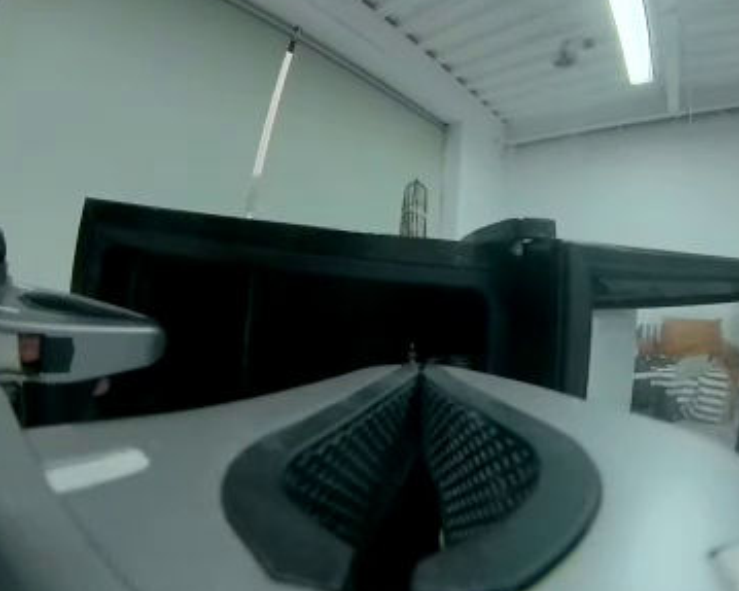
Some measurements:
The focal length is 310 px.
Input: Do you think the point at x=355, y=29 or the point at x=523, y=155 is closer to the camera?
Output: The point at x=355, y=29.
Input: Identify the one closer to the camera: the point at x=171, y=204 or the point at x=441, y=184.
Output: The point at x=171, y=204.
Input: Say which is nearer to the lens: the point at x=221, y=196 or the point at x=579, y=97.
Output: The point at x=221, y=196.
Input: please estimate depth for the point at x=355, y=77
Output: Roughly 6.9 feet.
